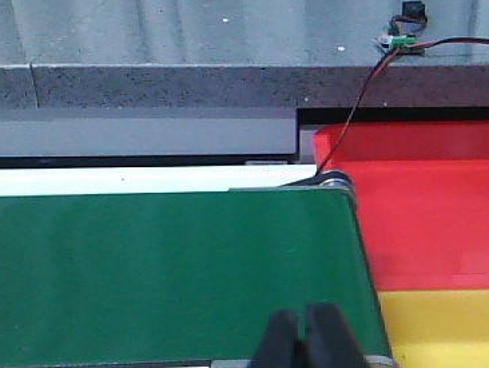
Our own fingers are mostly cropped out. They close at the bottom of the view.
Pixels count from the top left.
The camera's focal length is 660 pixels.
> How much space is there between your fingertips and the red tray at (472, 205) (cm)?
44.0 centimetres.
